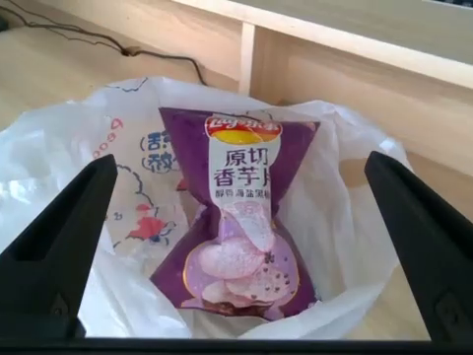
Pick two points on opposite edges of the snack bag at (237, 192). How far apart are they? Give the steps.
Physical size ≈ 16.3 cm
Opposite edges: (231, 315), (242, 116)
Apparent size = √((242 − 231)² + (315 − 116)²) = 199 px
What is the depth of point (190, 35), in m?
0.579
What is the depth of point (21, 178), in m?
0.209
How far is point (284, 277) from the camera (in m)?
0.226
